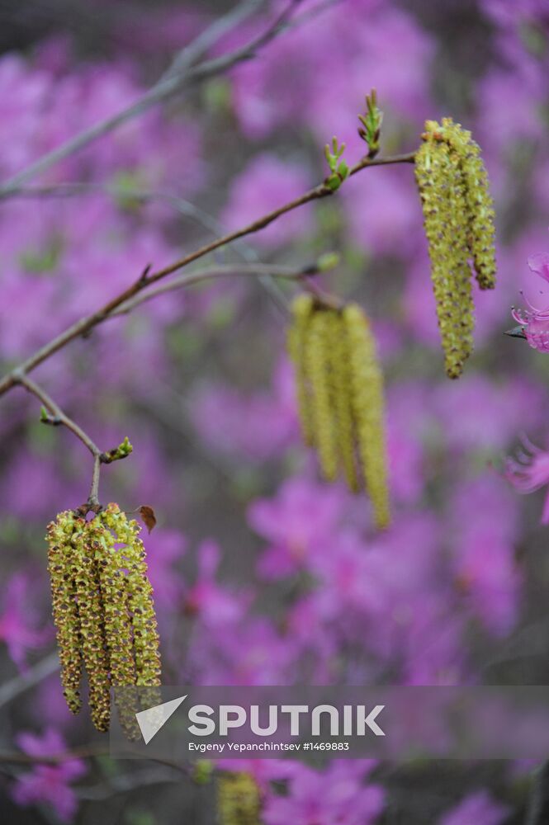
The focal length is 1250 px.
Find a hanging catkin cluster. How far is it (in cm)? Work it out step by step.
Position in the image: (455, 231)
Edge pixels: (447, 117), (460, 374)
Apparent size = sqrt((460 - 447)**2 + (374 - 117)**2) = 257 px
Actual size ~ 5.4 cm
Distance from the camera = focal length * actual size / apparent size = 1250 * 5.4 / 257 = 26.3 cm
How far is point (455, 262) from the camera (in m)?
0.264
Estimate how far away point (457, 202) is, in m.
0.262
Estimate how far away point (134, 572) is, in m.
0.252
